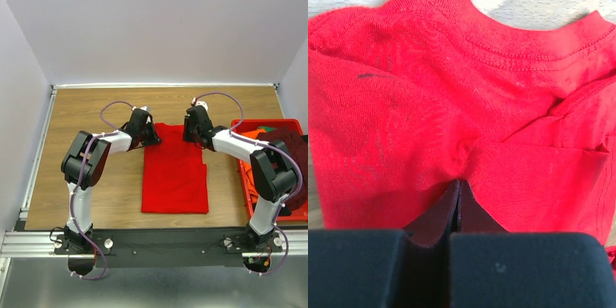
Euclidean distance to the red t-shirt seen at [423, 104] from fingertips = 52 mm
